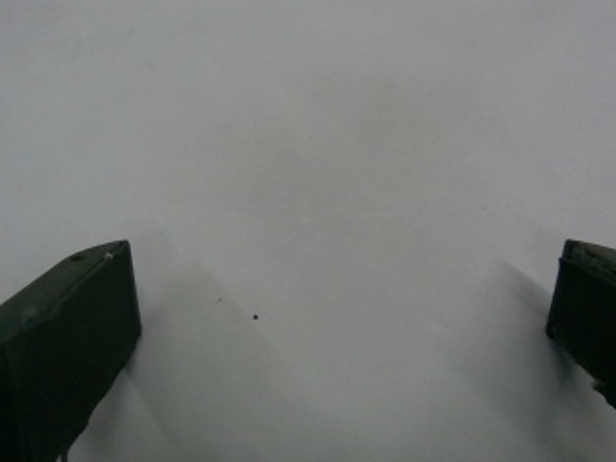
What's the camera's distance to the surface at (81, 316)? 2.6 inches
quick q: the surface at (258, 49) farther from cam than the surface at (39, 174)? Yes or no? yes
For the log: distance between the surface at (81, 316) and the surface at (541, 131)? 4.9 inches
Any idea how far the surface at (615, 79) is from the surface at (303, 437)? 5.4 inches
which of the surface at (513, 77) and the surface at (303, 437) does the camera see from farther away the surface at (513, 77)
